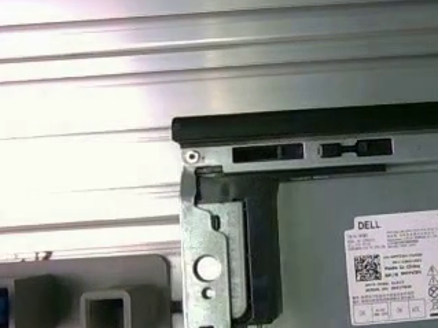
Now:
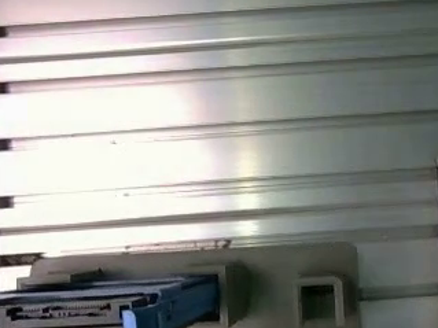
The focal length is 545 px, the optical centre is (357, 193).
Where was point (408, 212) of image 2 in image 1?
hidden
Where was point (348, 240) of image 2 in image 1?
[162, 252]
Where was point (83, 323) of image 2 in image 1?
out of view
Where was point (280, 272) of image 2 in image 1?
[92, 284]
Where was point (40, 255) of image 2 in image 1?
out of view
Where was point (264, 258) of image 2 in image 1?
[76, 270]
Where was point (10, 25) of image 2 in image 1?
out of view
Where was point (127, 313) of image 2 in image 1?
out of view
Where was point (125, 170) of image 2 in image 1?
out of view
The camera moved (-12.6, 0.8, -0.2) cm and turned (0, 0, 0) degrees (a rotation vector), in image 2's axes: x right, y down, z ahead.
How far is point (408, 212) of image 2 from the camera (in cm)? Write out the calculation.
Match in image 1: hidden, so can't triangulate
Depth ~ 37.3 cm
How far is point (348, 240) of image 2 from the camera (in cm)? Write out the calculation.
Match in image 1: (162, 252)
Lens distortion: small
Without the rotation = (162, 252) rotated by (0, 0, 0) degrees = (162, 252)
Parallax in x = 162 - 348 = -186 px
Pixels from centre = 162 - 357 = -195 px
Depth = (focal length * move right - pixels from centre * move ahead) / parallax = (545 * (-12.6) - (-195) * (-0.2)) / (-186) = (-6867 - 39) / (-186) = -6906 / (-186) = 37.1 cm
